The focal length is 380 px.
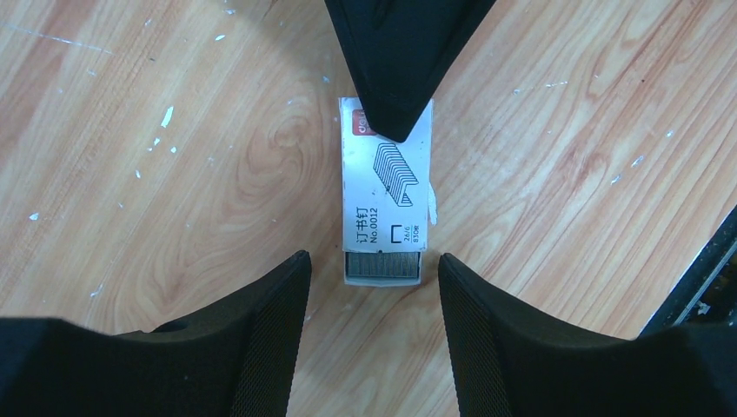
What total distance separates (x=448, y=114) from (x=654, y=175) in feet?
0.286

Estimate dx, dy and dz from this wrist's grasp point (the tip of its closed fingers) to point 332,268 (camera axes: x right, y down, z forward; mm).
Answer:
(-17, 5, 5)

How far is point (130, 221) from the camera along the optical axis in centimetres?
15.4

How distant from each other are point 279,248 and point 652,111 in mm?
160

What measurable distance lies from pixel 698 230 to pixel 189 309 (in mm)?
212

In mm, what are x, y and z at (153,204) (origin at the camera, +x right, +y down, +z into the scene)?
(-91, -3, 153)

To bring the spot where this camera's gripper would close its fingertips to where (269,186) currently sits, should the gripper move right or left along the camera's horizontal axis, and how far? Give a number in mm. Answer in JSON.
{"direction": "left", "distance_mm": 42}

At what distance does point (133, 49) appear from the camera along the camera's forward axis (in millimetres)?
149

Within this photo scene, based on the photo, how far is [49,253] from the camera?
0.155m

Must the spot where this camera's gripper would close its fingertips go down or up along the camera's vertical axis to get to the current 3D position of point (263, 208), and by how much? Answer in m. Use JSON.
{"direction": "up", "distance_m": 0.020}

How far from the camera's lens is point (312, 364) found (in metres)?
0.157

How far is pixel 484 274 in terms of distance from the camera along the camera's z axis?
0.504ft

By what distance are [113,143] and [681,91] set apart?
0.230m

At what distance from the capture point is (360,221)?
13.4 centimetres

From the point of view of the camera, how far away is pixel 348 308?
155 millimetres

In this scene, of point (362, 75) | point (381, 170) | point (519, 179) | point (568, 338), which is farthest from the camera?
point (519, 179)

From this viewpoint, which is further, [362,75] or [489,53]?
[489,53]

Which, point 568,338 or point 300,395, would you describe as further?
point 300,395

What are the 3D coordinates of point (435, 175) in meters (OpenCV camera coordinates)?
(0.024, -0.015, 0.151)

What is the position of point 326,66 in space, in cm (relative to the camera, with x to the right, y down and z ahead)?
(-1.9, -5.8, 14.9)

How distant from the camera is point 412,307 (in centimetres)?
15.5

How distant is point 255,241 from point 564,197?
0.127 metres

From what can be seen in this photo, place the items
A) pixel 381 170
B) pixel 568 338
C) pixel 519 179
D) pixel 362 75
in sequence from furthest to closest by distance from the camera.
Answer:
pixel 519 179 > pixel 381 170 > pixel 362 75 > pixel 568 338

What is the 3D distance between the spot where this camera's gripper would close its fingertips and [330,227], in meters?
0.022

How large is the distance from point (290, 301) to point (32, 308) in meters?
0.125

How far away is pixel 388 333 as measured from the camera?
15.6 centimetres
